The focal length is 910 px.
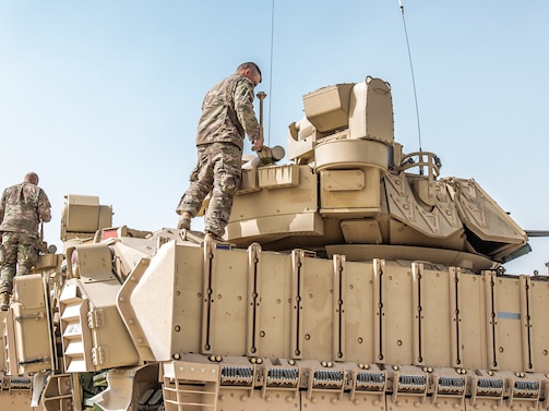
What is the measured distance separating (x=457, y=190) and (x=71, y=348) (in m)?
5.68

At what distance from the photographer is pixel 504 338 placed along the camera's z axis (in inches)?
448

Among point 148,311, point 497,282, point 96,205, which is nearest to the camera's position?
point 148,311

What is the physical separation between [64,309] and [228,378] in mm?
3149

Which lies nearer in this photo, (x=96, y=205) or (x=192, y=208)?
(x=192, y=208)

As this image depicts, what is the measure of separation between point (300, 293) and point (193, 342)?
1397 mm

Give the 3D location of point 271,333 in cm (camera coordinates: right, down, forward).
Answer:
(-4, 140, 999)

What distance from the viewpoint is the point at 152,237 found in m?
11.2

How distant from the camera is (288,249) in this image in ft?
40.7

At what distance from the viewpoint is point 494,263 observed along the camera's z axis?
1329 centimetres

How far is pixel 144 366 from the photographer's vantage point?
9937mm

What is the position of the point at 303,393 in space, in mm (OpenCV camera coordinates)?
(315, 2025, 9842)

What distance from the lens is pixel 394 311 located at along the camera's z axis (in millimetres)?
10736

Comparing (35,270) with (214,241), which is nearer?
(214,241)

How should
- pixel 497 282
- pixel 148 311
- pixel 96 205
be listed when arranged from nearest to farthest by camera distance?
pixel 148 311, pixel 497 282, pixel 96 205

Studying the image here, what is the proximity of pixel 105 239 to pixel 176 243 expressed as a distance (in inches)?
97.5

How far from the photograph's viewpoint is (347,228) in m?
11.9

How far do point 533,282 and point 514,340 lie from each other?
84cm

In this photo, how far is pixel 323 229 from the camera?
11869 mm

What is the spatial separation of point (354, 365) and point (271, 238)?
2.45 meters

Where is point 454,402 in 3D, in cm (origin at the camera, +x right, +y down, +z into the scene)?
(210, 231, 1072)

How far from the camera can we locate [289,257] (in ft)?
33.8

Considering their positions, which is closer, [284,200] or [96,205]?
[284,200]
